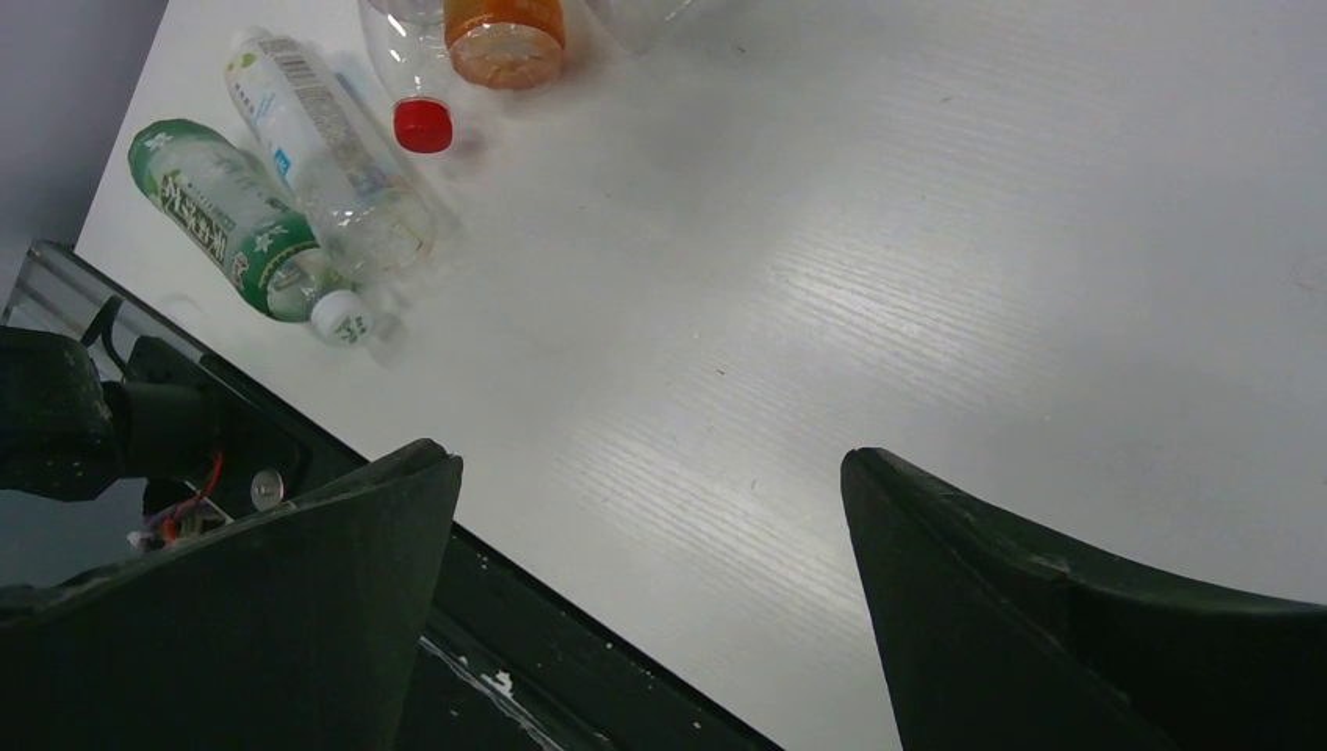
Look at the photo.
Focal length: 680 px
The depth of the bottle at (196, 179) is 0.422 m.
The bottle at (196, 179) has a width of 0.054 m.
